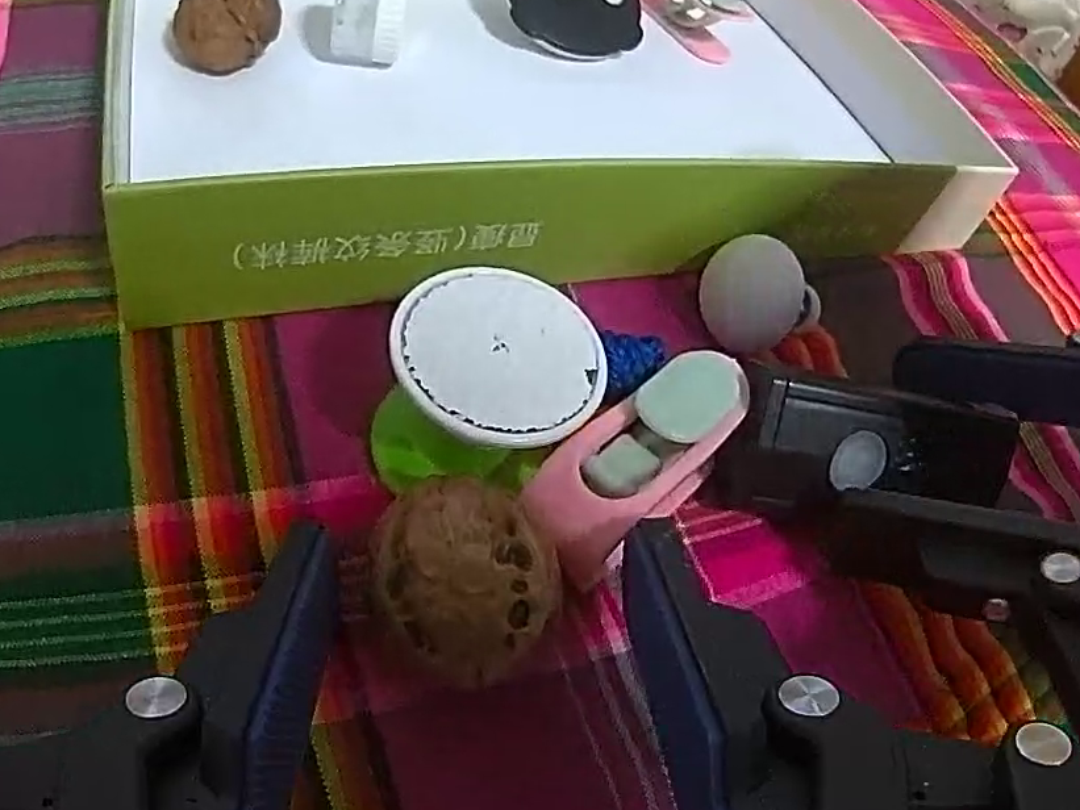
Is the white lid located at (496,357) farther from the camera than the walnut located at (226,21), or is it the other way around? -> The walnut.
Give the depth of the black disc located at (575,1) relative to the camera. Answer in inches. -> 9.3 in.
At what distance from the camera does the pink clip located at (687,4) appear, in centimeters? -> 26.1 cm.
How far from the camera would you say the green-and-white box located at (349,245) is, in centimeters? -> 14.4 cm.
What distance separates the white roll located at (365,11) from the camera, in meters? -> 0.196 m.
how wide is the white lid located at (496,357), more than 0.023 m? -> Yes.
